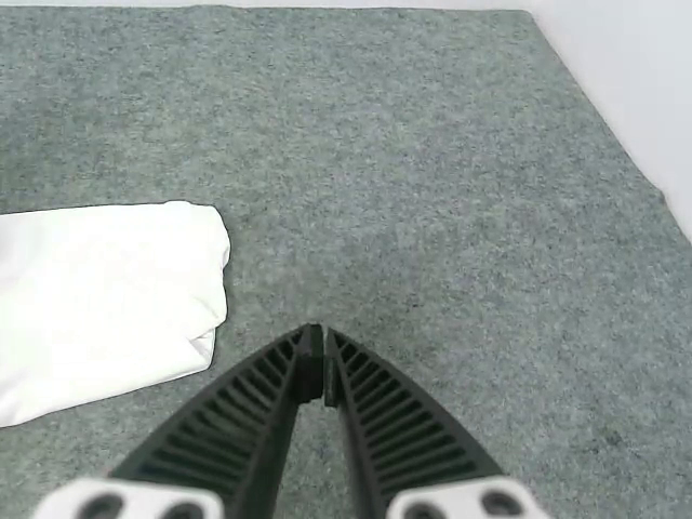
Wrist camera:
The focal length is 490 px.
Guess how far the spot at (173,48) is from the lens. 45.3 cm
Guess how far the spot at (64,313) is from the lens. 31.7 cm
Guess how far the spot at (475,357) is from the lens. 35.9 cm
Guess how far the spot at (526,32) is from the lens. 57.4 cm
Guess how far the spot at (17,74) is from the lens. 40.5 cm
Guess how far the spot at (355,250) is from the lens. 38.4 cm
